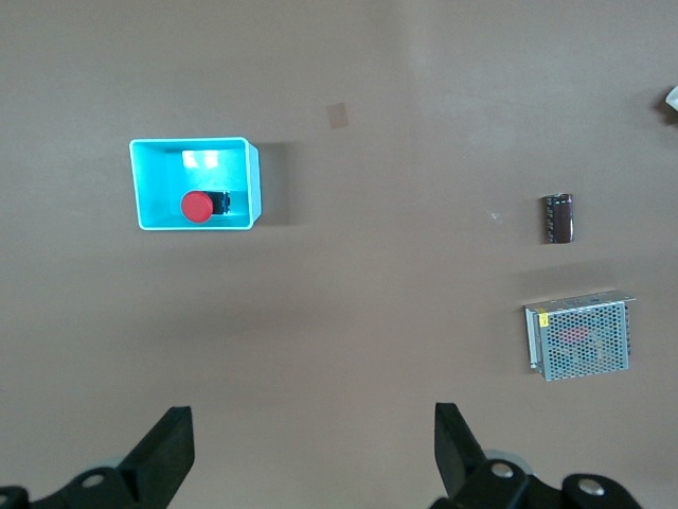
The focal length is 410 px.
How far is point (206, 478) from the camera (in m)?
0.663
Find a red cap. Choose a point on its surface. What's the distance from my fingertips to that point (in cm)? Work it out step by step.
Where the fingertips would meet: at (316, 414), depth ≈ 16.4 cm
Red cap: at (196, 204), depth ≈ 49.0 cm
Forward = object depth - fingertip depth = 49.0 - 16.4 = 32.6 cm
Right of the fingertips ≈ -16.4 cm
Down from the fingertips ≈ -12.8 cm
Total distance = √(forward² + right² + down²) = √(32.6² + (-16.4)² + (-12.8)²) = 38.7 cm
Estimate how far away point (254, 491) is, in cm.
66.3
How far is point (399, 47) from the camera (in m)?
0.508
